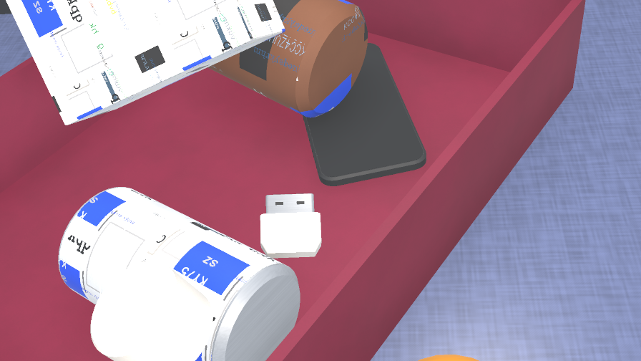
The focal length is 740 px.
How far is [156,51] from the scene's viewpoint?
1.448 ft

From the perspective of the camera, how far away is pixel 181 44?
1.428 ft

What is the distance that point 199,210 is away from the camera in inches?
19.06

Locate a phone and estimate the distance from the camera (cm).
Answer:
(365, 130), 51.3 cm

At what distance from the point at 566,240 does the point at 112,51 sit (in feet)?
0.96

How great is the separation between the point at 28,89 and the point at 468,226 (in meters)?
0.31

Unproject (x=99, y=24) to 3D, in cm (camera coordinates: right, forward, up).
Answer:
(-13.4, 44.8, 9.4)

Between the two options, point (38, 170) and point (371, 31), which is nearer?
point (38, 170)

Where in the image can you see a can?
(198,254)

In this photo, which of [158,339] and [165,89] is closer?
[158,339]

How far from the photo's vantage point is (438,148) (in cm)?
50.3

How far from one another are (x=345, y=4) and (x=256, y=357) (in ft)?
0.78

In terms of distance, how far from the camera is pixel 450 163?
15.33 inches

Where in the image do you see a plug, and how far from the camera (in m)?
(290, 226), 0.388 m

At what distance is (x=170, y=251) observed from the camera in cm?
37.0

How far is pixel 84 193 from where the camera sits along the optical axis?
51.0cm

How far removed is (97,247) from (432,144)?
23.5 cm

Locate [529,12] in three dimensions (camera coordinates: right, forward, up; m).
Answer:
(0.145, 0.515, 0.117)

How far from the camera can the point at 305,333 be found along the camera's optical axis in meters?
0.32

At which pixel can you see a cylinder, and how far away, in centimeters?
(151,316), 31.3 centimeters

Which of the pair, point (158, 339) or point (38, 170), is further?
point (38, 170)
